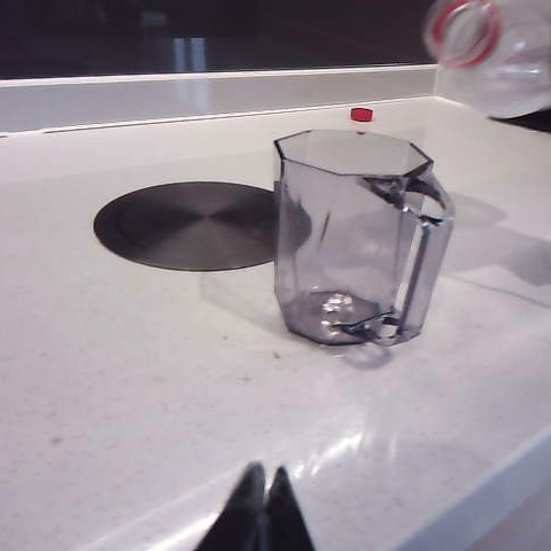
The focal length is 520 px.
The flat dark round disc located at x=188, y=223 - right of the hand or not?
no
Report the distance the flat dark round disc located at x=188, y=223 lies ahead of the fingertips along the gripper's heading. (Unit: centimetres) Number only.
31.3
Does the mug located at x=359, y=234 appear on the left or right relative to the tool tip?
right
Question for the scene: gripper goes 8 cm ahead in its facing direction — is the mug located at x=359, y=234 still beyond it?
yes
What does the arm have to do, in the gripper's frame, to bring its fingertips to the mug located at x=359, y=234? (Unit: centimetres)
right by 2.8, down by 2.4 and forward by 16.5
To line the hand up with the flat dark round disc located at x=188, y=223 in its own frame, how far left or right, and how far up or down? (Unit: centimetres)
left by 9.6 and down by 8.2
